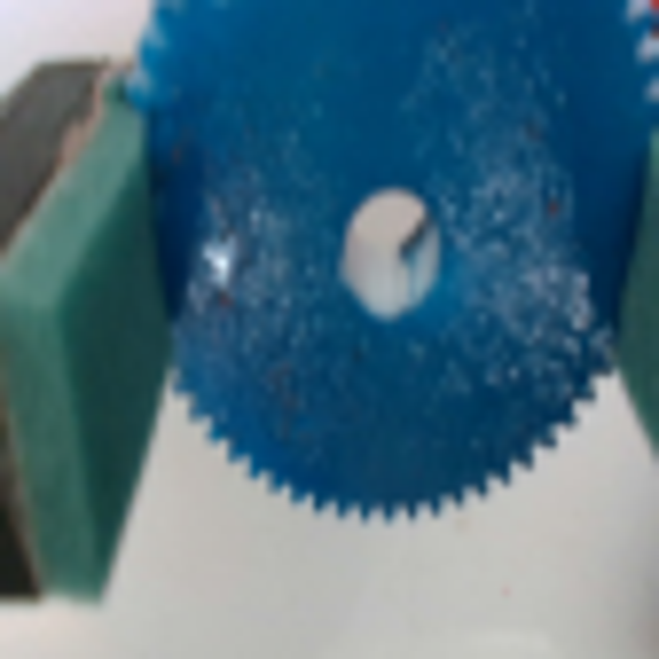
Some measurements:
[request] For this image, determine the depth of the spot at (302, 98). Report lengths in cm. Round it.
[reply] It's about 11 cm away.
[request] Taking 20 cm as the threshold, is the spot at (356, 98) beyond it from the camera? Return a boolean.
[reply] false
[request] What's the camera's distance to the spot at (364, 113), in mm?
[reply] 111 mm, roughly.
